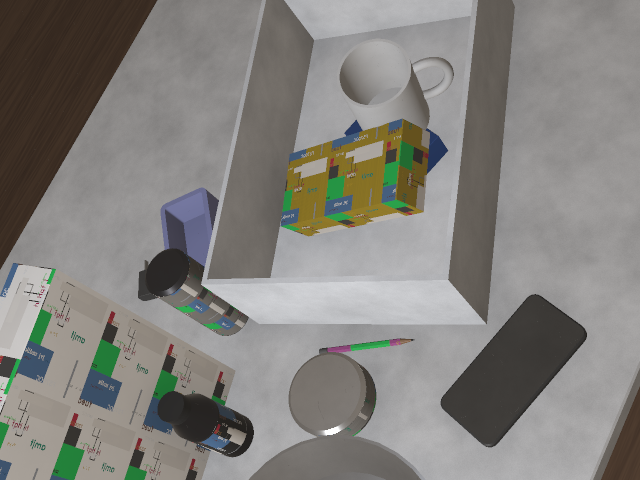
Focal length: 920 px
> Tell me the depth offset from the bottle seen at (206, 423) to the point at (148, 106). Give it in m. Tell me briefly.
The point at (148, 106) is farther by 0.350 meters.
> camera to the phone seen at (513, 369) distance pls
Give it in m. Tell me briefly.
Around 0.862 meters.
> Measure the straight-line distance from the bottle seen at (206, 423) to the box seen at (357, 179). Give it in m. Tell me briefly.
It's about 0.285 meters.
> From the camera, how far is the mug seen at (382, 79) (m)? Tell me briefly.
Approximately 0.983 meters.
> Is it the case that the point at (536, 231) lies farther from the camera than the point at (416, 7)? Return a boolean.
false
